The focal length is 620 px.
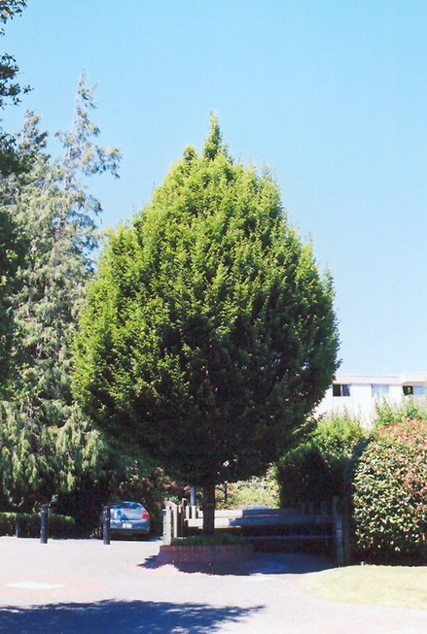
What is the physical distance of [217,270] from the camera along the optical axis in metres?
15.1

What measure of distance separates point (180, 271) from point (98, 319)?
2.78 m

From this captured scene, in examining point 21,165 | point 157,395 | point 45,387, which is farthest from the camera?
point 45,387

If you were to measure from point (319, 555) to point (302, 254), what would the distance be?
8.61 m

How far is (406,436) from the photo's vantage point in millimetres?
15281

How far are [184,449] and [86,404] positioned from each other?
3039 mm

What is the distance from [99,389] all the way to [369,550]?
302 inches

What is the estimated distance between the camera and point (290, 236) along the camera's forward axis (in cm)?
1701

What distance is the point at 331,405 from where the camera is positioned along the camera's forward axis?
61.9 metres

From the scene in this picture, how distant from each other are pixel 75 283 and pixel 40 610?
2312 centimetres

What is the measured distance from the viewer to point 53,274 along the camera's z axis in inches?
1235

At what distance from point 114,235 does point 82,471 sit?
15.0m

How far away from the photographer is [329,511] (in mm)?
18400

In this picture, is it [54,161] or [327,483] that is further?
[54,161]

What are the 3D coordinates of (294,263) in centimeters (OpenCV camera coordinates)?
(214, -142, 1652)

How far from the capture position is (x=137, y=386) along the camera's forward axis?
14.8 m

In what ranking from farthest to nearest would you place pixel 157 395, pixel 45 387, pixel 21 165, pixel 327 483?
pixel 45 387
pixel 327 483
pixel 157 395
pixel 21 165

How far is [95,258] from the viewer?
33799 millimetres

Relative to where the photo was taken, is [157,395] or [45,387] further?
[45,387]

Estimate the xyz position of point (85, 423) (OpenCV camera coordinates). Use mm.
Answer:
(-5912, 4923, 28808)

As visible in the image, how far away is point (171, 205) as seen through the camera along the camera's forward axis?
16.5 metres

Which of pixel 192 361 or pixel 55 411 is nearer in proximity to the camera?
pixel 192 361

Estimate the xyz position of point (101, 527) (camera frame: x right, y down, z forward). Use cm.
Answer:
(-500, 942, 2801)
